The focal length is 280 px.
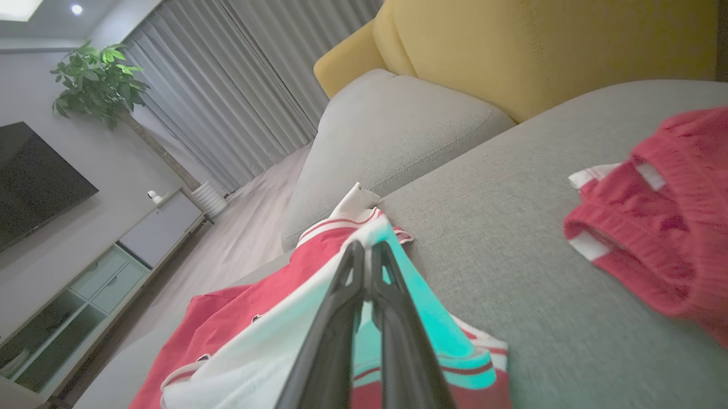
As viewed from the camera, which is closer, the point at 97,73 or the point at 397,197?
the point at 397,197

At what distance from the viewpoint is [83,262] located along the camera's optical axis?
2013 mm

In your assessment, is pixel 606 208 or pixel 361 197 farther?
pixel 361 197

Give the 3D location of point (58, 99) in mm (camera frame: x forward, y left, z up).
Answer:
(2365, 2753, 1152)

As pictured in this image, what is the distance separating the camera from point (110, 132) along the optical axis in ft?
9.003

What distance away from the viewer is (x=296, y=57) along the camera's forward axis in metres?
3.179

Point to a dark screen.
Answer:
(34,176)

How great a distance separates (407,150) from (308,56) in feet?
10.688

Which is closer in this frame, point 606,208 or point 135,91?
point 606,208

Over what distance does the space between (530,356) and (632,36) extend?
53.1 cm

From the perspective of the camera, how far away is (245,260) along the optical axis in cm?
166.4

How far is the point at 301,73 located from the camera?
326.0 cm

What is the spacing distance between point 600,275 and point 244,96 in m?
3.941

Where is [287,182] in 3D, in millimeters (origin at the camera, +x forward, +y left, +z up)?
(2587, 709, 418)

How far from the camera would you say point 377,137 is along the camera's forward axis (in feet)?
2.220

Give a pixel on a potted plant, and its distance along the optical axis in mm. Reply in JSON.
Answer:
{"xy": [97, 80], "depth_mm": 2462}

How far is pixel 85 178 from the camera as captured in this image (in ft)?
7.424

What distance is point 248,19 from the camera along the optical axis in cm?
297.1

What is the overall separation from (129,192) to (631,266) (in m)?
3.459
